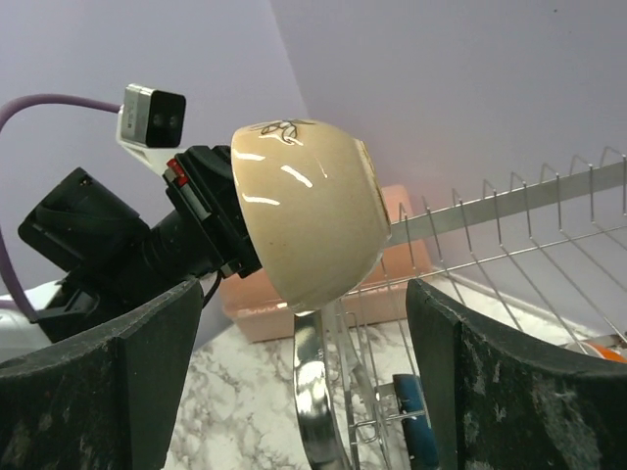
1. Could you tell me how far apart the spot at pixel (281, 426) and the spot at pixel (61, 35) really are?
approx. 0.760 m
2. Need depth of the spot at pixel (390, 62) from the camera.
approx. 0.687 m
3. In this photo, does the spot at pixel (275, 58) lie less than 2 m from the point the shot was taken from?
yes
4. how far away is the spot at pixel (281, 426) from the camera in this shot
approx. 0.662 m
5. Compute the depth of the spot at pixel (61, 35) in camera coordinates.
approx. 0.634 m
